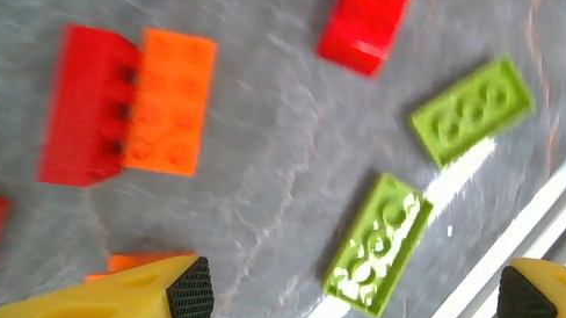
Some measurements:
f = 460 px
Q: Suppose the picture is spun 180°: on which side of the green brick at (x=485, y=102) does the long orange brick at (x=167, y=114) land, left or right?
A) left
B) right
A: B
Q: Scanning the photo bottom row first and moving up, which gets encountered earlier, the lime green lego at (x=371, y=259) or the long orange brick at (x=167, y=114)?
A) the long orange brick
B) the lime green lego
A: B
Q: In top-left-origin pixel coordinates, is the y of the green brick at (x=485, y=102) minus the y of the lime green lego at (x=371, y=259) positive or negative?
A) negative
B) positive
A: A
Q: Quick one: tapping the lime green lego at (x=371, y=259) to move it farther from the long orange brick at (x=167, y=114). left or right side, as seen in the image?
A) right
B) left
A: B
Q: Turn the picture upside down. Is the green brick at (x=485, y=102) now to the left or right of the lime green lego at (x=371, y=259)?
A) left
B) right
A: A
